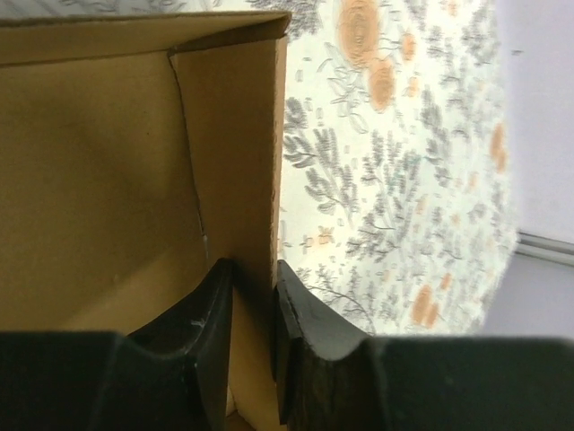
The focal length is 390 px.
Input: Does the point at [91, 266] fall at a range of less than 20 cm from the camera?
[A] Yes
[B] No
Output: [A]
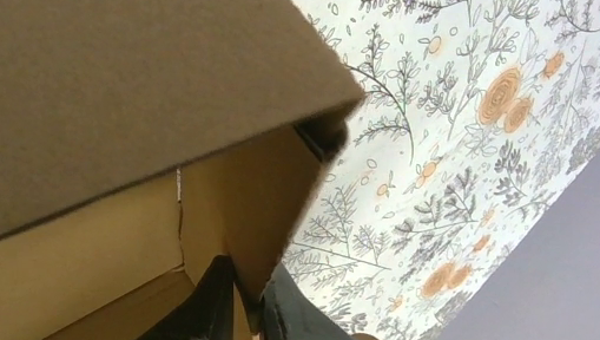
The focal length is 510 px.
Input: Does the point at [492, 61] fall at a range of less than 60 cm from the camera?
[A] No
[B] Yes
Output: [B]
